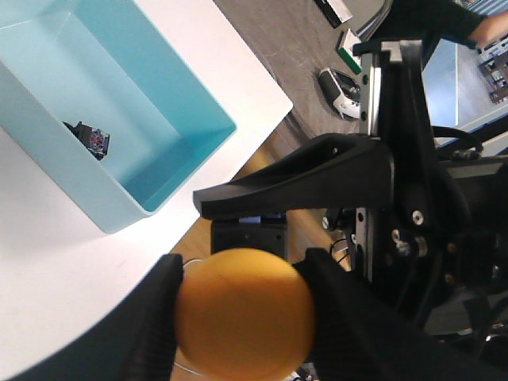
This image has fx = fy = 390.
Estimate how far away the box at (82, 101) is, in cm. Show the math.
Physical size ~ 25.3 cm
Opposite edges: (28, 154), (155, 30)
Size in the image = sqrt((155 - 28)**2 + (154 - 30)**2) = 177 px
Distance from the camera = focal length * physical size / size in the image = 390 * 25.3 / 177 = 55.7 cm
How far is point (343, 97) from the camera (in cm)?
108.6
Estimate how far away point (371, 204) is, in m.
0.143
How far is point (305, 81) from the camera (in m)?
1.080
